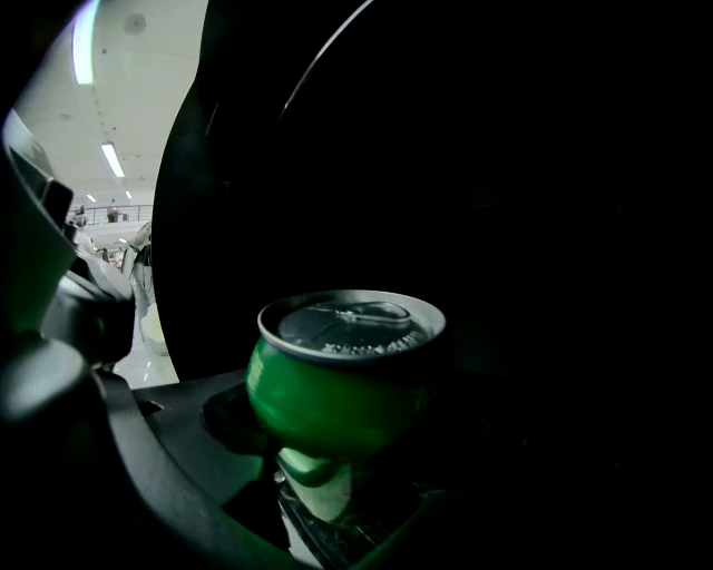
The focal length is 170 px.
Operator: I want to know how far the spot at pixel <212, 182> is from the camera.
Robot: 11.1 centimeters.
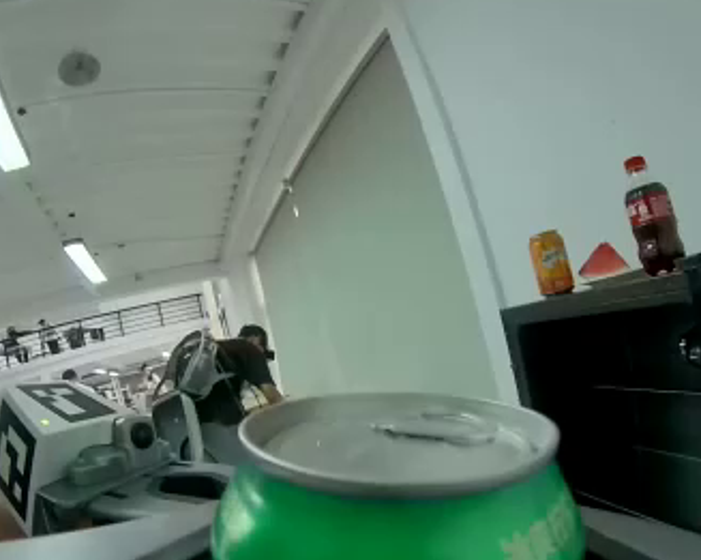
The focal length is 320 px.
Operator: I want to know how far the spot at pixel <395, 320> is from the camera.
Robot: 168.8 centimeters.
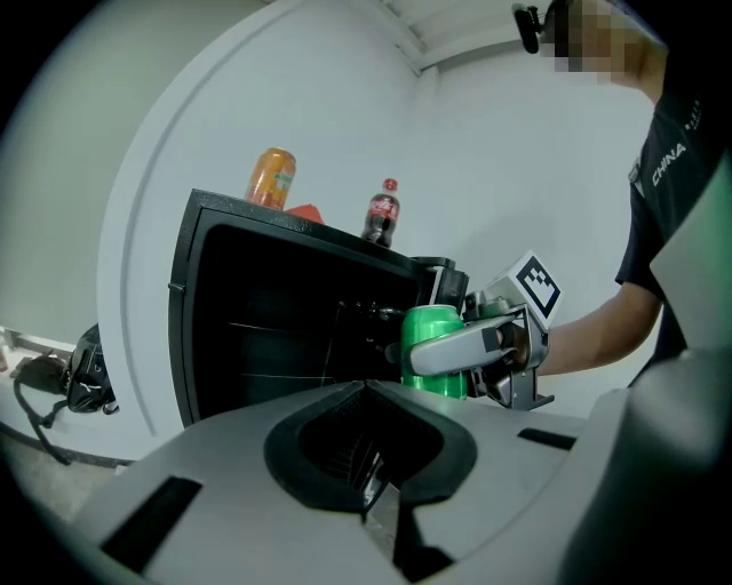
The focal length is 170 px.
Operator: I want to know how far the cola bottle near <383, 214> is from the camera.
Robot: 30.7 centimeters.
